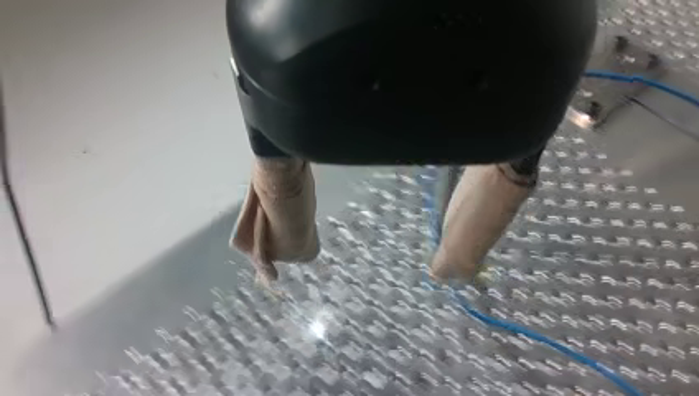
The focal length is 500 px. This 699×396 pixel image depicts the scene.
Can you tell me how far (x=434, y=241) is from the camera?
336 mm

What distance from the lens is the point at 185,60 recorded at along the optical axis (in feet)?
1.46

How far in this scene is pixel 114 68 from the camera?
444mm

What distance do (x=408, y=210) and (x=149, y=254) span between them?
0.589 ft

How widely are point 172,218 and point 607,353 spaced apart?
0.964 feet

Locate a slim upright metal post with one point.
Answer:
[445, 187]

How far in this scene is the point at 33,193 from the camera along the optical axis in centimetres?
37.3

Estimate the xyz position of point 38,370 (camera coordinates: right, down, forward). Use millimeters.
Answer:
(-191, 94, 302)

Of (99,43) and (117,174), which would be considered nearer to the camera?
(117,174)

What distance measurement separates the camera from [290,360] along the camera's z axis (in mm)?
298

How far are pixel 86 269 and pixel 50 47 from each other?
9.90 inches

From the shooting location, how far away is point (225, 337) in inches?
12.10

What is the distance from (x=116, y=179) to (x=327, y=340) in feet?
0.68

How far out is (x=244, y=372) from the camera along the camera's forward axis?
29.5 centimetres

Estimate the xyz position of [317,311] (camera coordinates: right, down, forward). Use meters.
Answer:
(-0.024, 0.061, 0.313)

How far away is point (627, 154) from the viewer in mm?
367

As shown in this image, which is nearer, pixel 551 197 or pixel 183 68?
pixel 551 197

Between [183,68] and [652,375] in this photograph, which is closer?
[652,375]
